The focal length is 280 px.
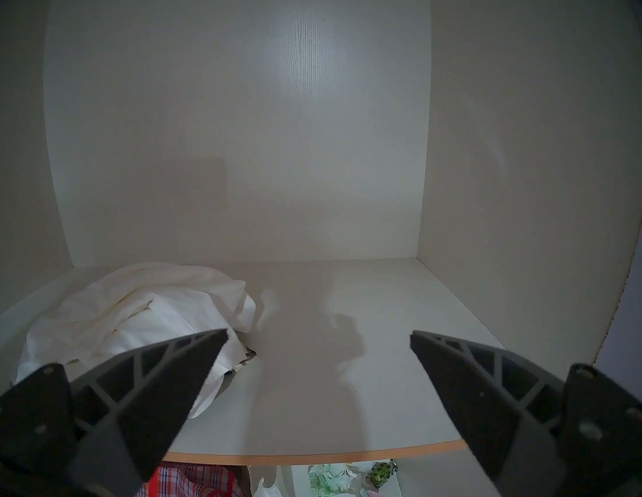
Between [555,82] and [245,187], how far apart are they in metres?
0.596

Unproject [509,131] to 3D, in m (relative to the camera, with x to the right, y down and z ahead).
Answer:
(0.272, -0.170, 0.372)

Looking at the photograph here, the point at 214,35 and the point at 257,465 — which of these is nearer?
the point at 257,465

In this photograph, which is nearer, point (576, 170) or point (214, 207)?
point (576, 170)

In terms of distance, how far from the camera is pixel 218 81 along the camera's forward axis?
0.577 m

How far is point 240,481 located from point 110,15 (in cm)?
129.0

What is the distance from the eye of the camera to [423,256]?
0.686 meters

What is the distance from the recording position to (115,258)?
2.309 ft

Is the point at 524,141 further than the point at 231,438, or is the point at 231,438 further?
the point at 524,141

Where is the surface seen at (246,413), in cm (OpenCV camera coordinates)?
(-8.0, 17.7, 28.4)

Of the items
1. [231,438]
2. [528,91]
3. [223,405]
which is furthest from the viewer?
[528,91]

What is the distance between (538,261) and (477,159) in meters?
0.211

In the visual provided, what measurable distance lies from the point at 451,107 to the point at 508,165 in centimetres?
20.7

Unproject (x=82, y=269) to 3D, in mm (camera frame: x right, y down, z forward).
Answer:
(-651, 54, 687)

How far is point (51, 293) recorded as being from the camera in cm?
54.0

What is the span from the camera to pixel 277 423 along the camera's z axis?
27.3cm

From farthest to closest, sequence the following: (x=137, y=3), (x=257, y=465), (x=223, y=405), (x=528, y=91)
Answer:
1. (x=137, y=3)
2. (x=528, y=91)
3. (x=223, y=405)
4. (x=257, y=465)

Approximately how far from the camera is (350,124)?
61.6 centimetres

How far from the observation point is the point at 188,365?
0.082 metres

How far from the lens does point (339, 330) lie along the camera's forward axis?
427 mm

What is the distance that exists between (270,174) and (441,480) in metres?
0.762

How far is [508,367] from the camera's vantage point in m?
0.072

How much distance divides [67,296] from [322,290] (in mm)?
557
